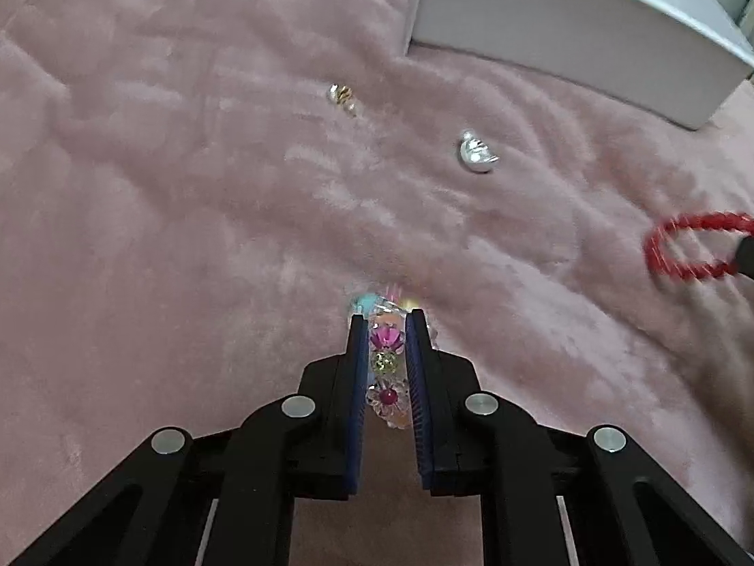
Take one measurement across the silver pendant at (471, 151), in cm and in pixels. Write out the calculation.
True size ≈ 2.6 cm
Opposite edges: (459, 139), (490, 170)
Apparent size = √((490 - 459)² + (170 - 139)²) = 44 px
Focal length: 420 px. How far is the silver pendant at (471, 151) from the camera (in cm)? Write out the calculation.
Distance from the camera = focal length × true size / apparent size = 420 × 2.6 / 44 = 24.8 cm
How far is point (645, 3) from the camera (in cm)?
20.5
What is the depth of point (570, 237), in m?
0.22
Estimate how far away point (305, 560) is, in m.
0.12
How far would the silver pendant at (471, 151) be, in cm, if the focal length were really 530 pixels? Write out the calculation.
Distance from the camera = focal length × true size / apparent size = 530 × 2.6 / 44 = 31.3 cm
